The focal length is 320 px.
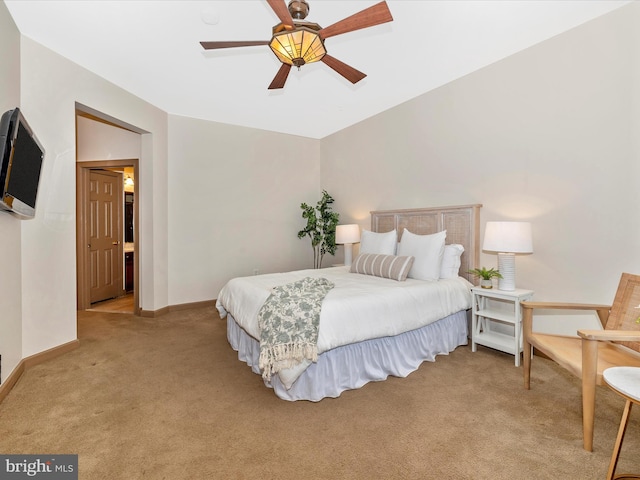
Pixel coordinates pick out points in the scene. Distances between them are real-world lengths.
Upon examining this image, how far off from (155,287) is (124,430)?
9.31 feet

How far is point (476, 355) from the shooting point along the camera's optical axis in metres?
3.21

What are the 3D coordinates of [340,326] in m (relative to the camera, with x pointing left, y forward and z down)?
(-0.15, 2.40, 0.65)

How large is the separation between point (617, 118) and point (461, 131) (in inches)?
55.4

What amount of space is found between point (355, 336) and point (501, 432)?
3.51ft

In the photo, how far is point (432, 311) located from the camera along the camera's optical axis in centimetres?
302

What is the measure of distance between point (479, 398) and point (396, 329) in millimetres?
756

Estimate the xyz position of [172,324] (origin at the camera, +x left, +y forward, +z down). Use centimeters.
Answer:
(193, 419, 110)

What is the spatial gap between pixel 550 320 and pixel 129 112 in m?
5.29

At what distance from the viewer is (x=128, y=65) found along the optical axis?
3.44 meters

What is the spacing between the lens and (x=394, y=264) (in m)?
3.48

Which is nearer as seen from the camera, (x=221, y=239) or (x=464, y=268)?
(x=464, y=268)

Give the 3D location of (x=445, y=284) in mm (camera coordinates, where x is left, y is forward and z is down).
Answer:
(-1281, 3273, 454)

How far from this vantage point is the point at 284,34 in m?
2.07

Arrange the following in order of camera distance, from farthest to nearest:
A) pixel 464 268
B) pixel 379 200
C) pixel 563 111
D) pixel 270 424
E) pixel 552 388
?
pixel 379 200
pixel 464 268
pixel 563 111
pixel 552 388
pixel 270 424

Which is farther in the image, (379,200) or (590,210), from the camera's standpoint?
(379,200)

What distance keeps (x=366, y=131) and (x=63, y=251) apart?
4222mm

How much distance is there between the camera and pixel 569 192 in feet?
9.61

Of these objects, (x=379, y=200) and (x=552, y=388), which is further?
(x=379, y=200)

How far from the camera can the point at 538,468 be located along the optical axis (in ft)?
5.46

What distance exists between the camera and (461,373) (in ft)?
9.16

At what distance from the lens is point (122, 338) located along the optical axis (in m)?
3.70

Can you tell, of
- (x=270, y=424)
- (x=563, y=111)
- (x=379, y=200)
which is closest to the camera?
(x=270, y=424)
